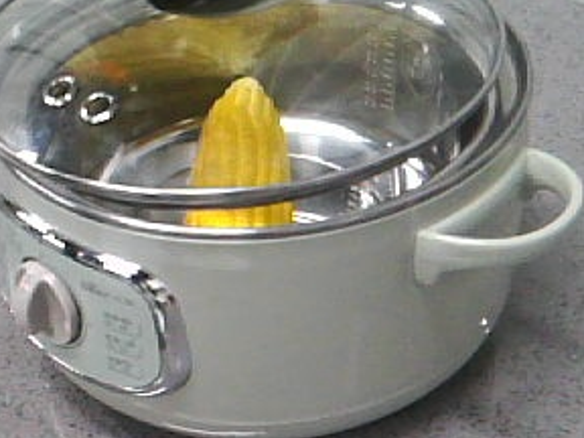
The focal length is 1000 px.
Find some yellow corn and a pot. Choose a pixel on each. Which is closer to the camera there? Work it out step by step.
Yellow corn: at (242, 138), depth ≈ 47.8 cm
Pot: at (309, 325), depth ≈ 38.3 cm
Comparison: 38.3 < 47.8
Closer to the camera: pot
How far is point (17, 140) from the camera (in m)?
0.431
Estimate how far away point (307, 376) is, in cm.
40.0
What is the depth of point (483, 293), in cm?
41.6
